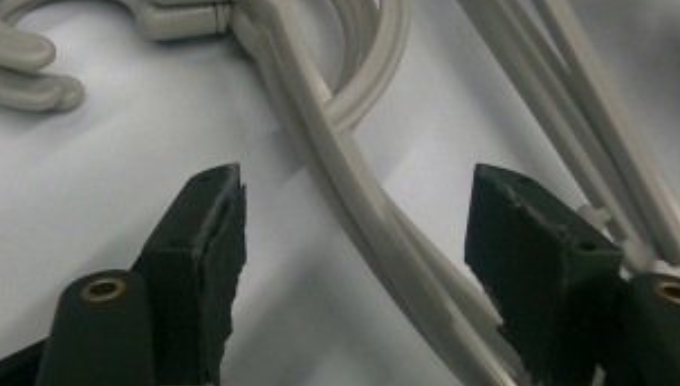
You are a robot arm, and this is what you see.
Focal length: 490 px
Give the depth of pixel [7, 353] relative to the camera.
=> 114 mm.
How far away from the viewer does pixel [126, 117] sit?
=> 153 mm.
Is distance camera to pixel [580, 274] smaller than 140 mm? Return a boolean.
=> True
